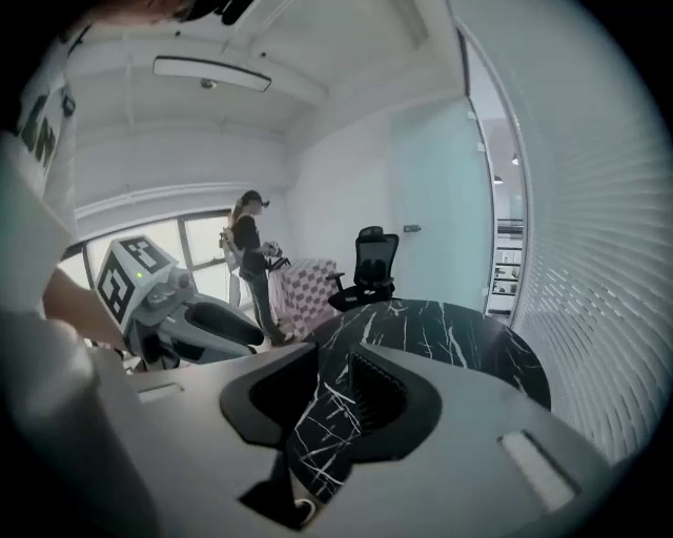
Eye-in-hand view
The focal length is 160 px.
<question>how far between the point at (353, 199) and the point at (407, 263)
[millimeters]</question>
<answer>1102 mm.</answer>
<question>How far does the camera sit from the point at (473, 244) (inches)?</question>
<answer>50.9 in.</answer>
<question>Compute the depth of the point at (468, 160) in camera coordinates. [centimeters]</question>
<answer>110.9 cm.</answer>
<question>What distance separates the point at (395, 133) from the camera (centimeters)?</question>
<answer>146.7 cm.</answer>
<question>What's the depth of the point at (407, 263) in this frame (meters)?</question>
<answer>1.786 m.</answer>
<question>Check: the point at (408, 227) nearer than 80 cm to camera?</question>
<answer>No.</answer>
